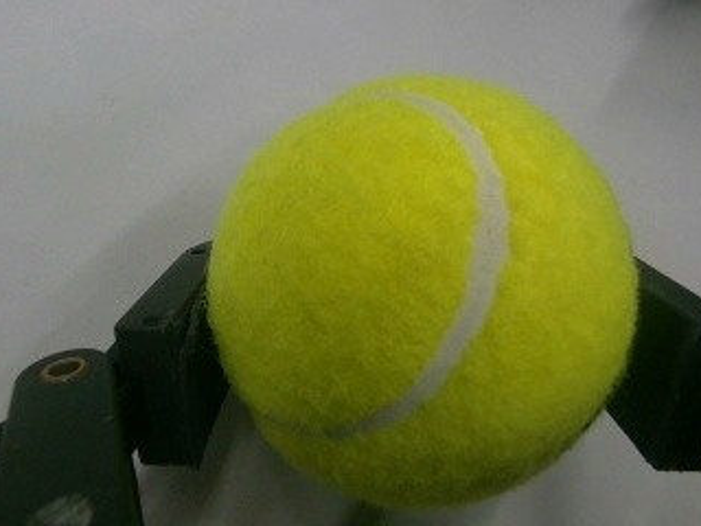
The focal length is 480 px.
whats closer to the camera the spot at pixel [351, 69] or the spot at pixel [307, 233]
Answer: Looks like the spot at pixel [307, 233].
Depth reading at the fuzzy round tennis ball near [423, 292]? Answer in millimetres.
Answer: 43mm or so.
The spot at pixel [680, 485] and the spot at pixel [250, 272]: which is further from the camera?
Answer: The spot at pixel [680, 485], it's more distant.
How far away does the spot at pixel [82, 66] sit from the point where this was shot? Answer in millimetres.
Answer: Close to 127mm.
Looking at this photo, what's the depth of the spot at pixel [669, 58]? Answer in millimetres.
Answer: It's 179mm away.
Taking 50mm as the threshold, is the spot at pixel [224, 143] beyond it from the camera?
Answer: Yes
